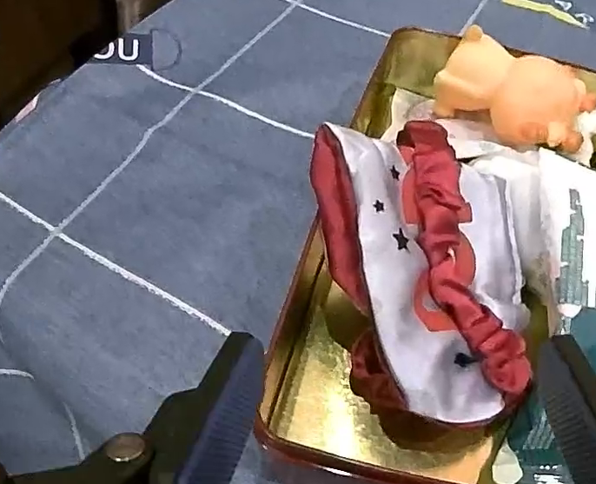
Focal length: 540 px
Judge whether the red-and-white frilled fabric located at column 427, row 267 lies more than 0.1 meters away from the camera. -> yes
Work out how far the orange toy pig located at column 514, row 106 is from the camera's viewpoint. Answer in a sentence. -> Along the camera's viewing axis, the orange toy pig located at column 514, row 106 is 23.0 centimeters out.
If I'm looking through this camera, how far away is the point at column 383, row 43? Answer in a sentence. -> The estimated depth of the point at column 383, row 43 from the camera is 35.4 centimeters.
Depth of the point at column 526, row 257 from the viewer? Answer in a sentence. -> The z-distance from the camera to the point at column 526, row 257 is 20.7 centimeters.
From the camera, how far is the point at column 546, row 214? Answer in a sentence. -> The estimated depth of the point at column 546, row 214 from the camera is 19.2 centimeters.
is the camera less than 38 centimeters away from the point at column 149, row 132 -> yes
